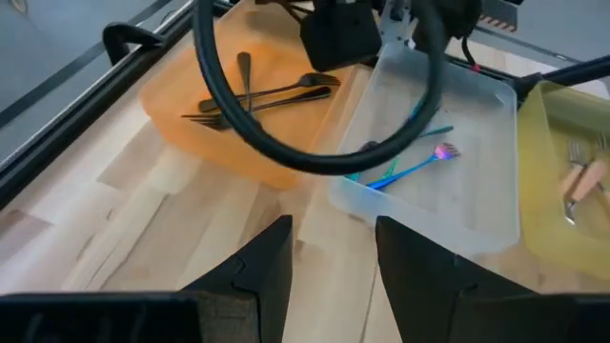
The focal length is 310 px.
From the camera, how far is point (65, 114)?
Around 0.338 metres.

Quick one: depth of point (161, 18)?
Around 1.887 metres.

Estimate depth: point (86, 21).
Around 1.776 metres.

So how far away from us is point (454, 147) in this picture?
Around 0.417 metres.

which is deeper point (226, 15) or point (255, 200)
Point (226, 15).

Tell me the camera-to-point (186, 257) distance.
Around 0.291 metres.

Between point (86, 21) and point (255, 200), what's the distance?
Around 2.106 metres.

